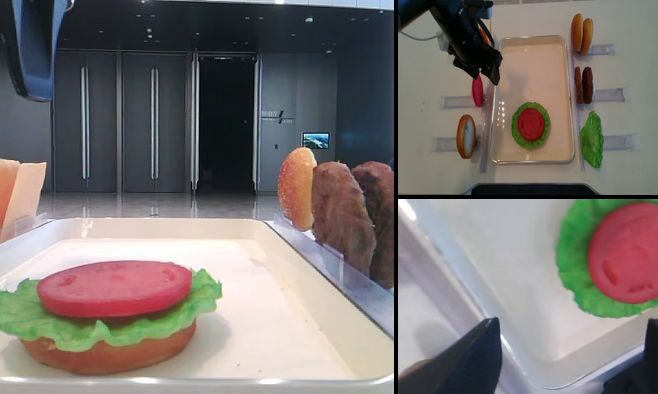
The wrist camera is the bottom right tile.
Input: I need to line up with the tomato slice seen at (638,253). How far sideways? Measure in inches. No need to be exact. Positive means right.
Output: 2
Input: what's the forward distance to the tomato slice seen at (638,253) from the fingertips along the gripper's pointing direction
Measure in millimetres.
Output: 96
